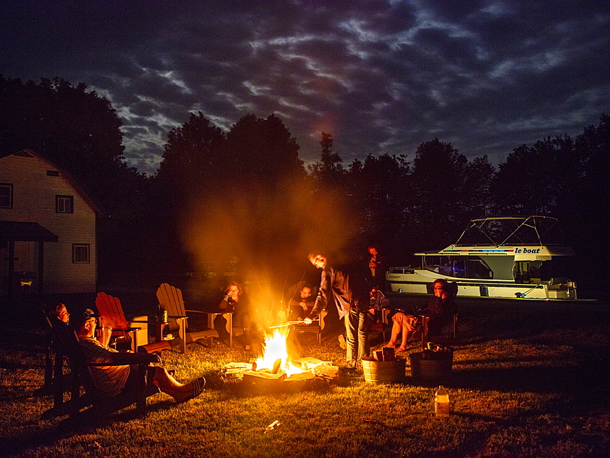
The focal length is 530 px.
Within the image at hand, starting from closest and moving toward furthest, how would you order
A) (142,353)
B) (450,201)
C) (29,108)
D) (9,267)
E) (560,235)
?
1. (142,353)
2. (9,267)
3. (560,235)
4. (29,108)
5. (450,201)

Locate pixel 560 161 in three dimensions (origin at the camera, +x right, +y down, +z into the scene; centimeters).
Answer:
(1860, -495, 3866)

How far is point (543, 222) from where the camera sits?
29818 mm

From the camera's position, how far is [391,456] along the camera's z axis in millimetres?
4471

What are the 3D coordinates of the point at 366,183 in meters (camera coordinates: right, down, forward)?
(4.85, -3.60, 42.04)

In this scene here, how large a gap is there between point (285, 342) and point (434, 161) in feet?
124

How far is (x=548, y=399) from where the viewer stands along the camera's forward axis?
6063mm

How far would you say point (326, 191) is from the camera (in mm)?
39765

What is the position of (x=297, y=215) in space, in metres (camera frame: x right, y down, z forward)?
(-0.54, -0.99, 37.90)

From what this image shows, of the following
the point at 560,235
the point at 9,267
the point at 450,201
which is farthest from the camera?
the point at 450,201

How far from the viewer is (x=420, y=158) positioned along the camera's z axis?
44.1 metres

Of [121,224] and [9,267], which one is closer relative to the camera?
[9,267]

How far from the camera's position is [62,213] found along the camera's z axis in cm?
2520

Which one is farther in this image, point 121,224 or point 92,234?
point 121,224

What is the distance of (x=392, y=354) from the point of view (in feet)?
23.4

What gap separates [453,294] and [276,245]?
27.4 metres

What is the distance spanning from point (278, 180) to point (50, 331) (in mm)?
34842

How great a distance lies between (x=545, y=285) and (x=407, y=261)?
19.0m

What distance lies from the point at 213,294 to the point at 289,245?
14.1 metres

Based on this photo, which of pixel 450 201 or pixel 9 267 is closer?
pixel 9 267

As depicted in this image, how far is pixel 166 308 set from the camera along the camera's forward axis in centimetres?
964

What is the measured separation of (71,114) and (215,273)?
47.7 feet

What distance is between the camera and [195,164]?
142 feet
